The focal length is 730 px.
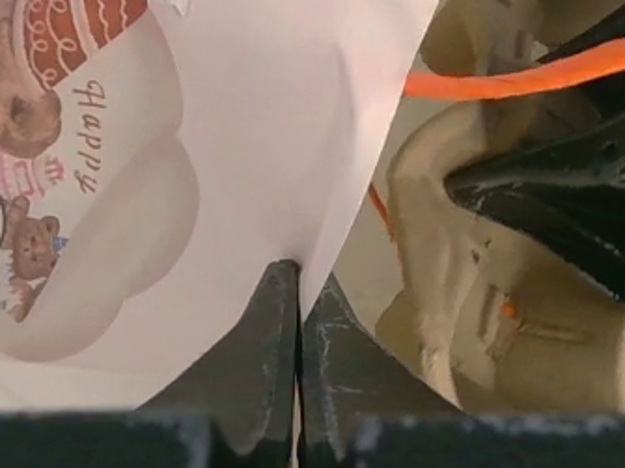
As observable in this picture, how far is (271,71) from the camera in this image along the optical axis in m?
0.151

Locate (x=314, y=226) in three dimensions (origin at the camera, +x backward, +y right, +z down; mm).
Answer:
(-138, 0, -2)

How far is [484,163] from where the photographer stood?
209mm

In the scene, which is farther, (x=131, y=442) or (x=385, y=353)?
(x=385, y=353)

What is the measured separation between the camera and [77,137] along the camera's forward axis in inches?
8.01

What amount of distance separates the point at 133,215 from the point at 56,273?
0.034 meters

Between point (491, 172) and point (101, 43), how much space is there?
11.3cm

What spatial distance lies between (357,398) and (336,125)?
64 millimetres

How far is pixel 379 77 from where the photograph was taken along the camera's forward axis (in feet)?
0.438

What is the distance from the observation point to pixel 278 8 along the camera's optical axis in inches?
5.86

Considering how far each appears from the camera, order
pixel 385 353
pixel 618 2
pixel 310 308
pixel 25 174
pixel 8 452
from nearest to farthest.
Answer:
pixel 8 452 < pixel 385 353 < pixel 310 308 < pixel 25 174 < pixel 618 2

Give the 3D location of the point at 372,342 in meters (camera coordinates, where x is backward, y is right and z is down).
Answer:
(-0.106, 0.009, 0.015)

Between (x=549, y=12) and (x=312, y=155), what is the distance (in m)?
0.161

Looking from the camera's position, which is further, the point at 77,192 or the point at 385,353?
the point at 77,192

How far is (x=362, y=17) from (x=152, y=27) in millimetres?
68

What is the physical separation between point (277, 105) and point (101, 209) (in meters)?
0.073

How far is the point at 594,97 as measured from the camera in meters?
0.211

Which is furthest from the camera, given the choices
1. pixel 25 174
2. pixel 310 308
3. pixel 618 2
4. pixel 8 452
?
pixel 618 2

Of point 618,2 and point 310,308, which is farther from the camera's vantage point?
point 618,2

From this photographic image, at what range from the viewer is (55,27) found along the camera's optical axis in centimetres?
20.3

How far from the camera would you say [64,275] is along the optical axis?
8.03 inches

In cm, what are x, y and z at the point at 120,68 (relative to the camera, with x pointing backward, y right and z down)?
(-19.1, -5.1, -4.5)

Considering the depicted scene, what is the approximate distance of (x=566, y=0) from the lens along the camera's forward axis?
25.6 centimetres
